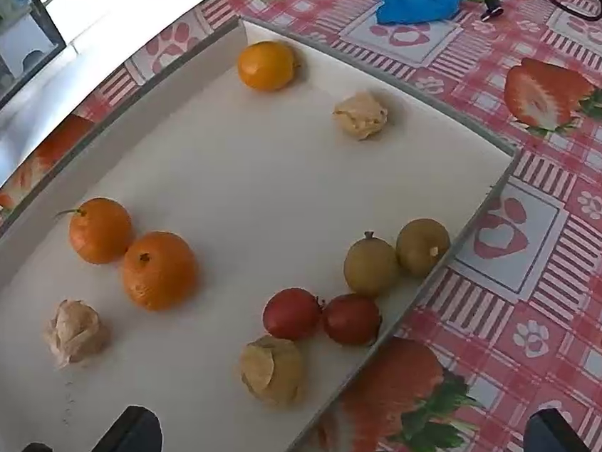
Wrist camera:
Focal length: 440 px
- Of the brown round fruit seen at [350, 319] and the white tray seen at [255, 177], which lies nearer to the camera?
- The brown round fruit
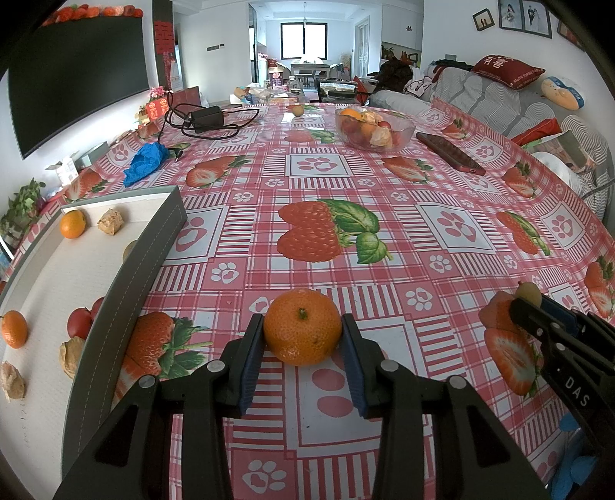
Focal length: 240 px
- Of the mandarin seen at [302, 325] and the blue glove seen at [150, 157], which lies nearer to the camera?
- The mandarin
